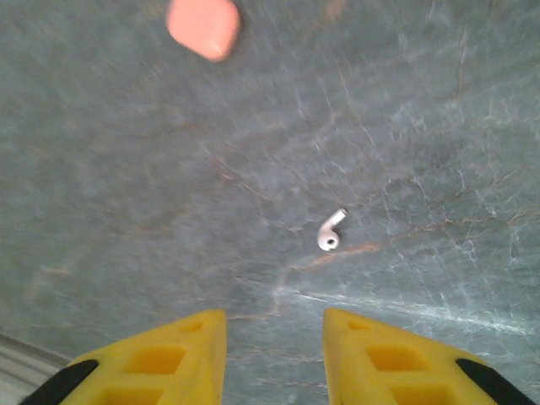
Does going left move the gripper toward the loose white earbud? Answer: no
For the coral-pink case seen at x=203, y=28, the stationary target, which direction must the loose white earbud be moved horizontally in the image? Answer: left
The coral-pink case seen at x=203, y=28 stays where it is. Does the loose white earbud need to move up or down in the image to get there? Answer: up
